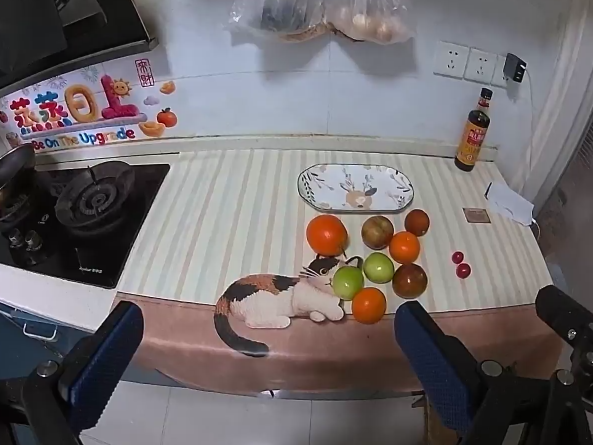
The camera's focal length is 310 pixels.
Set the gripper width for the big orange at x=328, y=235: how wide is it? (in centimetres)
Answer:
7.8 cm
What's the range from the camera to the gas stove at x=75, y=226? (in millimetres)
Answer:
654 mm
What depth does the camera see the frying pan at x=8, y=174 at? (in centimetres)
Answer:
71.3 cm
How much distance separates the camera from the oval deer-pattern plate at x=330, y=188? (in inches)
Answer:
27.9 in
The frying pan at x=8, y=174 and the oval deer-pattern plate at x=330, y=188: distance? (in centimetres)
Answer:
97.4 cm
